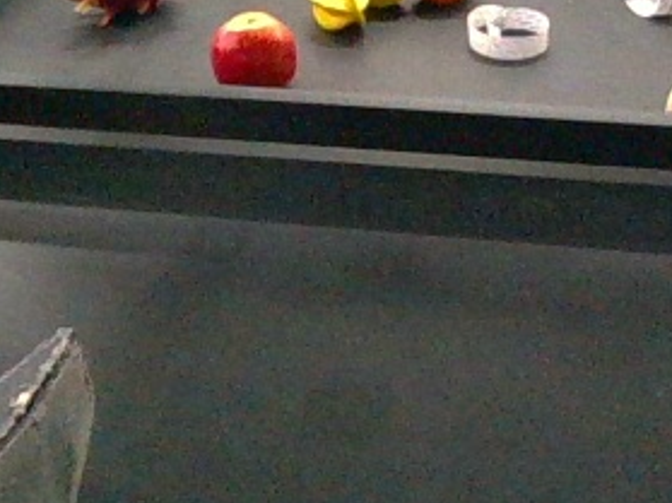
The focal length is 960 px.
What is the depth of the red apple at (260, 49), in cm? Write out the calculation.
Actual span ≈ 9.0 cm
Edge pixels: (213, 49), (295, 49)
Span in pixels = 295 − 213 = 82 px
Distance from the camera = focal length × actual span ÷ span in pixels = 960 × 9.0 ÷ 82 = 105.4 cm
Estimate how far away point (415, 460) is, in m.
0.631
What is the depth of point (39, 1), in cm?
132.0
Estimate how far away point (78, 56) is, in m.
1.169
